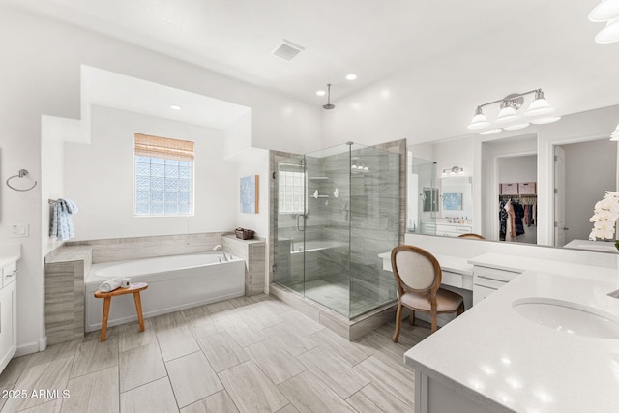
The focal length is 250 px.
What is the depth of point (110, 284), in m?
2.502
